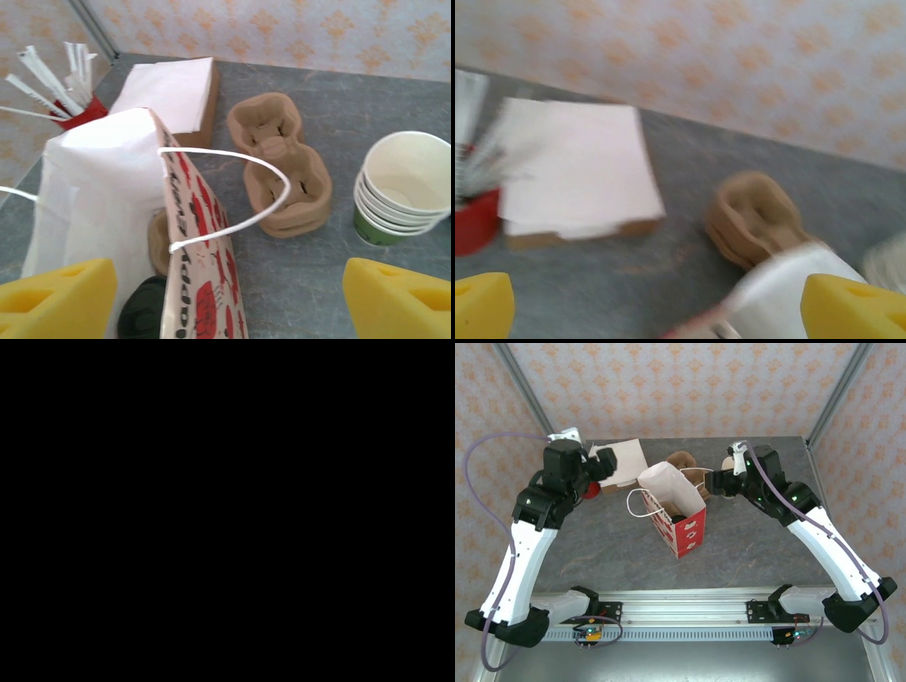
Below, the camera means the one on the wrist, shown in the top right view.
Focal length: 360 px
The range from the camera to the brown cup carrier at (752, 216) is 21.0 inches.
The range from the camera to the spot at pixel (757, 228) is 20.6 inches.
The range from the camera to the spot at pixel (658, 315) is 18.7 inches.
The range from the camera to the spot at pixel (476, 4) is 20.4 inches.
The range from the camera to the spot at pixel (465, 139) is 15.0 inches.
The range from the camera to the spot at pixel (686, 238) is 21.7 inches.
